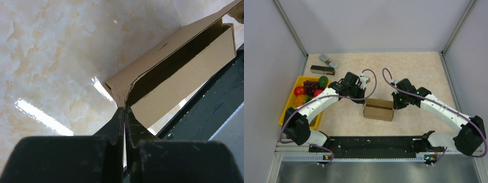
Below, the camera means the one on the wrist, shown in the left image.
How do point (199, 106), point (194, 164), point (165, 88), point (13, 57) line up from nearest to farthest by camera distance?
point (194, 164)
point (165, 88)
point (13, 57)
point (199, 106)

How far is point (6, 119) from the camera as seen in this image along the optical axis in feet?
0.73

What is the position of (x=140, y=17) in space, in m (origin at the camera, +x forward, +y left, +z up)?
(0.246, -0.028, 0.123)

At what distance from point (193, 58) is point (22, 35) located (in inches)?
8.97

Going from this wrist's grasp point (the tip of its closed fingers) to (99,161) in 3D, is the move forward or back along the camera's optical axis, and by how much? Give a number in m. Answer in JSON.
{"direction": "back", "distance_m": 0.117}

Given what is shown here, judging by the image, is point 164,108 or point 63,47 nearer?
point 164,108

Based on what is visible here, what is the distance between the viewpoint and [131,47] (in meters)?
0.26

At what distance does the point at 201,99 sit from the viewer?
1.122 ft

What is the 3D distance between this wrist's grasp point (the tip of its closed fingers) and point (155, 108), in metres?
0.05

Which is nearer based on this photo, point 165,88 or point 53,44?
point 165,88

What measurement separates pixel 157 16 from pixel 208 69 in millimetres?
127

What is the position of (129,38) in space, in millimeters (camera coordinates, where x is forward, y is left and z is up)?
(250, -10, 89)

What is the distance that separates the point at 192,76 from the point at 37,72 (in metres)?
0.22

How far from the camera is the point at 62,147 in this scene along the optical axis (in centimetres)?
3.3

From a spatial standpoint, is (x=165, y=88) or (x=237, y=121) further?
(x=237, y=121)

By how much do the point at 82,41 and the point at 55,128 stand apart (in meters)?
0.15

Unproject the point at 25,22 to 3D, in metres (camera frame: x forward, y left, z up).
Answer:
(0.197, 0.132, 0.093)

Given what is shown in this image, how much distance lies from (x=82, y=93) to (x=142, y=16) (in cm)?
16.4

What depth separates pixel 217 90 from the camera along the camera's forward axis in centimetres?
35.0

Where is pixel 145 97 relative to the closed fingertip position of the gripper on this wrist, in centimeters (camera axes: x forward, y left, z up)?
(2.7, -2.4, 1.3)

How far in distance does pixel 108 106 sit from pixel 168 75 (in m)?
0.13

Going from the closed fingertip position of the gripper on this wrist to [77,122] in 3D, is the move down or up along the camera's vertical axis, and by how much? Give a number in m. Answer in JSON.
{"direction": "down", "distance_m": 0.034}

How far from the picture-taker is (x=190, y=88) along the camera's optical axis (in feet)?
0.65

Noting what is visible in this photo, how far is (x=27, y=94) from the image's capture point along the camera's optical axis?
22.2 cm

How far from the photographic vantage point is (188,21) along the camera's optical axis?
0.909 feet

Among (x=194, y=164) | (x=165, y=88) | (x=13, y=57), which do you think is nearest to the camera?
(x=194, y=164)

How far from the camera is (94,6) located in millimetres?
219
